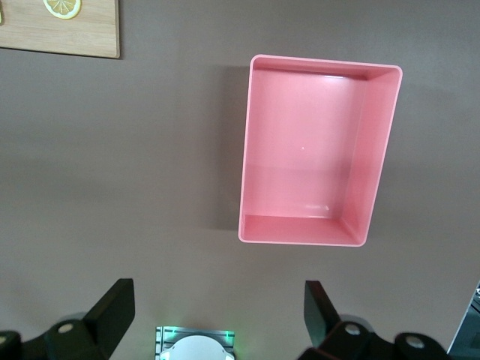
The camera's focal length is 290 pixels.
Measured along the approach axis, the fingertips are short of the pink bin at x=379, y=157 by 0.343 m.
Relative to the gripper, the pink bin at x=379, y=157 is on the right.
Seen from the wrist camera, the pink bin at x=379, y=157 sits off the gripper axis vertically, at 0.061 m up.
